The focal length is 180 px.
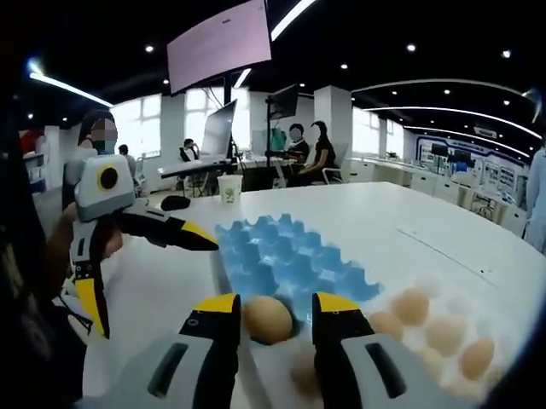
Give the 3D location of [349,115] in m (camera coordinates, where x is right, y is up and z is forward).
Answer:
(1.867, 2.435, 3.825)

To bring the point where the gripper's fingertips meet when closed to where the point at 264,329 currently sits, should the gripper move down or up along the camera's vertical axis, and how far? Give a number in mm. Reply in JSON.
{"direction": "down", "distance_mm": 31}

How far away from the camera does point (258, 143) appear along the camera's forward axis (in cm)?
396.7

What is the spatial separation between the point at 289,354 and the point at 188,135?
4.834 meters

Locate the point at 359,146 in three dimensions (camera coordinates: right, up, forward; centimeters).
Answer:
(267.7, 208.4, 503.8)

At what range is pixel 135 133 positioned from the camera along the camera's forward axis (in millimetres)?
3239

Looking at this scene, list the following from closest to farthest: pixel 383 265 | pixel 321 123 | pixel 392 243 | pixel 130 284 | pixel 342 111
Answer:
pixel 130 284 < pixel 383 265 < pixel 392 243 < pixel 321 123 < pixel 342 111

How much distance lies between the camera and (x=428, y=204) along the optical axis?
0.554 m

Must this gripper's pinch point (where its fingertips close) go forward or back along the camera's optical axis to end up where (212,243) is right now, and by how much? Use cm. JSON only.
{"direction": "forward", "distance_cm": 6.8}

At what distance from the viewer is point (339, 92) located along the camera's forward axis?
3.516 meters

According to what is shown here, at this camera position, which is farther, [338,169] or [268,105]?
[338,169]

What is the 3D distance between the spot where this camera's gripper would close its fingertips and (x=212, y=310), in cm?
6.7

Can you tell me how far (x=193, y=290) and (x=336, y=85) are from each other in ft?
16.247

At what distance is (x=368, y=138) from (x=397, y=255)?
20.342ft

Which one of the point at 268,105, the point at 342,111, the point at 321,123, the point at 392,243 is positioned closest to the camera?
the point at 392,243

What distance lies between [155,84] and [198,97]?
125.7 cm

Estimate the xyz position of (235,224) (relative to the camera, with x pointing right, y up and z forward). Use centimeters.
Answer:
(-7.2, -2.4, 31.4)

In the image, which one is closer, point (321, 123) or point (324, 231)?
point (324, 231)

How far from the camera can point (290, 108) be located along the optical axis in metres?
1.556

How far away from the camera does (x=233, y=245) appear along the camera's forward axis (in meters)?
0.254

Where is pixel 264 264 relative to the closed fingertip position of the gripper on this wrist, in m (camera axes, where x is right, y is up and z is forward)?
(-0.024, -0.004, 0.065)

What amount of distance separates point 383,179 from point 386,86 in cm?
256.5

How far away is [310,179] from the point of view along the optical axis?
7.144 feet

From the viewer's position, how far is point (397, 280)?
7.77 inches

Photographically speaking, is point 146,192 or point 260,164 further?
point 146,192

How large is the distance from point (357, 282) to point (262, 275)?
4.19 inches

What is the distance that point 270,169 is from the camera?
7.177ft
